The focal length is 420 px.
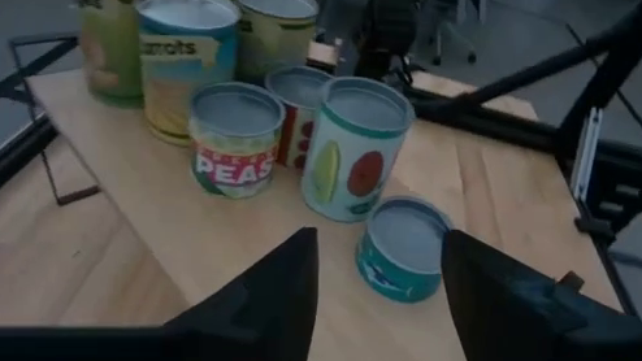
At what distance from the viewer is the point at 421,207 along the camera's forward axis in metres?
0.289

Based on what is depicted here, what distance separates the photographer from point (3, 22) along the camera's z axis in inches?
85.09

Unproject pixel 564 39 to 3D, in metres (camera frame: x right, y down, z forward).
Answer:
(2.376, -1.376, 3.921)

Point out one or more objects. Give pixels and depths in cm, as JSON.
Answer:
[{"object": "short teal can", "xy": [400, 247], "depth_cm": 26.3}]

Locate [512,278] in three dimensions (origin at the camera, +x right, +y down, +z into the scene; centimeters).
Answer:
(3.5, 1.8, 7.4)

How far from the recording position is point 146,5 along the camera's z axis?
0.281 meters

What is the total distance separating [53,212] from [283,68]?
288 millimetres

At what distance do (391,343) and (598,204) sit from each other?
0.714 meters

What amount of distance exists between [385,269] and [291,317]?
7.40 inches

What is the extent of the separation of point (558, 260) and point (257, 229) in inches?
17.27

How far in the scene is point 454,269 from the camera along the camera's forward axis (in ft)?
0.310

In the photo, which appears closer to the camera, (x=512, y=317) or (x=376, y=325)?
(x=512, y=317)

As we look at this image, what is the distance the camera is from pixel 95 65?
1.085 ft

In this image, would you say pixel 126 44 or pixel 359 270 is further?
pixel 126 44

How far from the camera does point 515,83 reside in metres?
0.680

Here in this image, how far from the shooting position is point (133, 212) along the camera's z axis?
0.901 feet

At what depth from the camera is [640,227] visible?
198.1 cm

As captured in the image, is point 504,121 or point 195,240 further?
point 504,121
